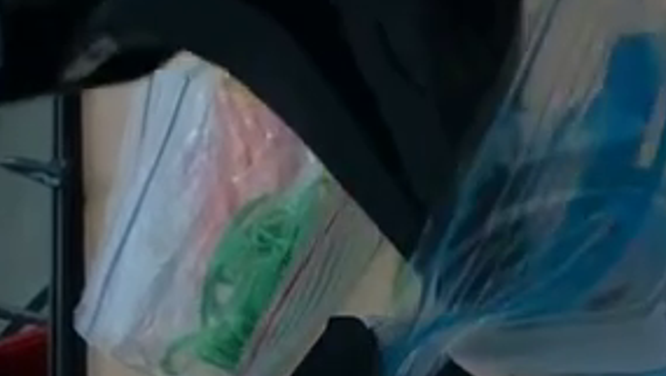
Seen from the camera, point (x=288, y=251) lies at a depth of 36cm.
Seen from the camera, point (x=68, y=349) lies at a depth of 52cm.
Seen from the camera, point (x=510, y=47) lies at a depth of 12cm.
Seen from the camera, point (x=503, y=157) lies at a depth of 12cm.
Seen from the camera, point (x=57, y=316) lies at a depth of 53cm.
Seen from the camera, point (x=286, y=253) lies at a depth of 36cm.
